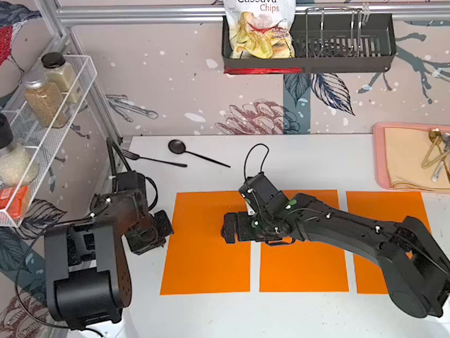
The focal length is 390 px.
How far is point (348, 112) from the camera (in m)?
1.24
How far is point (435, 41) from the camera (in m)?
1.07
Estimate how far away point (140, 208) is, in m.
0.76
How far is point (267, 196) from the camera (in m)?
0.77
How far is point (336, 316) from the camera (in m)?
0.88
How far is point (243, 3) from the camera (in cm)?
84.0
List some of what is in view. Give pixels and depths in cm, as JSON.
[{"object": "small red packet", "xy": [11, 199], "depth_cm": 64.4}, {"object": "tan spice jar", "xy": [58, 70], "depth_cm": 81.5}, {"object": "black spoon", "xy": [176, 146], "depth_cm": 118.6}, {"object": "brown spice jar", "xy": [43, 98], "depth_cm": 76.1}]
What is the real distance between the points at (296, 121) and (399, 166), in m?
0.34
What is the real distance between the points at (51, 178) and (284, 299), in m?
0.64
